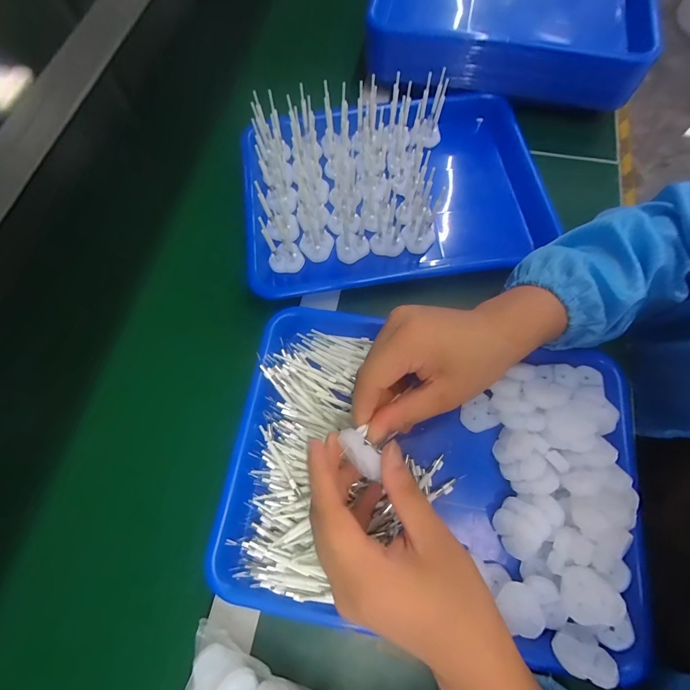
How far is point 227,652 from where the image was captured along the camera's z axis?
9.79 inches

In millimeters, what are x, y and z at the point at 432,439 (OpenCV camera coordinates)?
(80, 86, 306)

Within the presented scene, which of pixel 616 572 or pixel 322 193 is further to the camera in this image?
pixel 322 193

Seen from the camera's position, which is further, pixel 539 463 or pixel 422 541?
pixel 539 463

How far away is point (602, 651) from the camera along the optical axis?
0.764 ft

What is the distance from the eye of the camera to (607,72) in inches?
15.27

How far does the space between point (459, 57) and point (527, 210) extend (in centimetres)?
20.2

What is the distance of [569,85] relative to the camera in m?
0.400

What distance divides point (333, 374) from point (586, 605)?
10.22 inches

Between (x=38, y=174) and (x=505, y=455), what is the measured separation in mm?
873

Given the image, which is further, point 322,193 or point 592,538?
point 322,193

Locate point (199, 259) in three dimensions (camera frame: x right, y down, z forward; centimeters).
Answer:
(-33.9, -19.9, 77.9)

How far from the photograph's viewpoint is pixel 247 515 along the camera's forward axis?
28.2 centimetres

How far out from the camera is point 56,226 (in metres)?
0.657

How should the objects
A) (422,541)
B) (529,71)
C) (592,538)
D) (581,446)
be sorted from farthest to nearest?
(529,71) > (581,446) > (592,538) > (422,541)

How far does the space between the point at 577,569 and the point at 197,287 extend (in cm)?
80.7

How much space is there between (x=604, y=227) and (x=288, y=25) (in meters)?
1.476

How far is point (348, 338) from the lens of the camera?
0.338 metres

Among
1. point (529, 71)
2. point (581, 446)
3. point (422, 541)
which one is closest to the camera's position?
point (422, 541)

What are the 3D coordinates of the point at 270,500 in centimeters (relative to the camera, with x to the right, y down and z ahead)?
(-6.1, 12.7, 27.5)

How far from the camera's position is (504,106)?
423 millimetres

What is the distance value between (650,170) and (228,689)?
1901 millimetres

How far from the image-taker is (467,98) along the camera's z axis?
1.403 feet
